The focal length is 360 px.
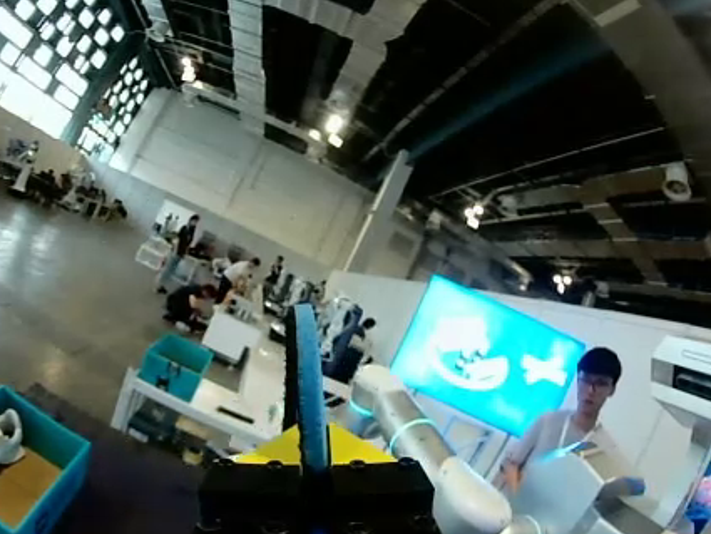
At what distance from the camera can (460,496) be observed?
1.315 ft

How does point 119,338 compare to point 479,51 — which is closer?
point 119,338

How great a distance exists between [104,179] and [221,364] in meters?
6.38

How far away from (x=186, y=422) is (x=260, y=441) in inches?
21.38

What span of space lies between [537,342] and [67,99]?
8953 mm

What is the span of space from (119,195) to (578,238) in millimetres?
9892

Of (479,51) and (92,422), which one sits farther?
(479,51)

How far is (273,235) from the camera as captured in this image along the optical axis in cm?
756.2

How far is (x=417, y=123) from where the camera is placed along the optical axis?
18.321ft

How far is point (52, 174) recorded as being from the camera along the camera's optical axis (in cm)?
566.1

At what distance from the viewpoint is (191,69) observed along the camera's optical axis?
21.494ft

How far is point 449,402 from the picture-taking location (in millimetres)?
1859

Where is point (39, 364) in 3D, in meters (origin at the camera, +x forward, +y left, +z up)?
(1.826, 2.407, -0.712)

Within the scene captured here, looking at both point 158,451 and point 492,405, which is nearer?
point 158,451

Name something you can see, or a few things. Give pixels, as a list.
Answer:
- blue insole (308, 384)

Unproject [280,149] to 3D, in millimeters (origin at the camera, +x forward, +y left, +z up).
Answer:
(7749, 1688, 2727)

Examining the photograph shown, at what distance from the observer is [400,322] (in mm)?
4859

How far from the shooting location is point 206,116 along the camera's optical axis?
7542 millimetres
